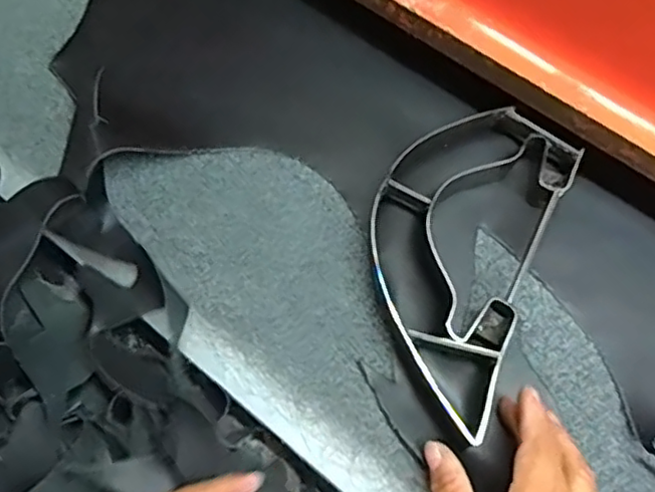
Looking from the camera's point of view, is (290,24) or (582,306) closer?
(582,306)

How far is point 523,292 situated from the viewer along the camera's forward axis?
1.516ft

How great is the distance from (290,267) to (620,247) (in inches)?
9.64

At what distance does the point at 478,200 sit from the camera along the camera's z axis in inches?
19.26

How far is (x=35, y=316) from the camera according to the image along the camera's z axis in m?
0.461

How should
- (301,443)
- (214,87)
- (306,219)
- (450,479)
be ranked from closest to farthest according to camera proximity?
1. (450,479)
2. (301,443)
3. (306,219)
4. (214,87)

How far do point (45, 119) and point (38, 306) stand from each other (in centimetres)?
15.0

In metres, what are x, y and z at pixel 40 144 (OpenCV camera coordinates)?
(-0.222, -0.079, 0.503)

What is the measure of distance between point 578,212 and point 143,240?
1.059 feet

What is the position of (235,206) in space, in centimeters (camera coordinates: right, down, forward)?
(-6.9, -3.0, 48.9)

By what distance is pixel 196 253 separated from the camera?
0.473 m

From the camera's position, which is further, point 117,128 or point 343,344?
point 117,128

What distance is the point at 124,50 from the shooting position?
1.776 feet

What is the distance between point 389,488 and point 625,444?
158 millimetres

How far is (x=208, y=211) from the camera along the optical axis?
48.7cm

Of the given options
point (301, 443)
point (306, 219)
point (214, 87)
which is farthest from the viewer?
point (214, 87)

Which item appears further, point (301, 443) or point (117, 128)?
point (117, 128)

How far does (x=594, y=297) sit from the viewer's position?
466 mm

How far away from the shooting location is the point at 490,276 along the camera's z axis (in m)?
0.470

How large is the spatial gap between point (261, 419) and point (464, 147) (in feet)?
0.826

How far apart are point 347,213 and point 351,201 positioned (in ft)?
0.035

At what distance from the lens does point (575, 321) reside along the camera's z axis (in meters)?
0.457

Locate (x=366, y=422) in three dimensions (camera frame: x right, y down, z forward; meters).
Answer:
(0.025, 0.116, 0.430)
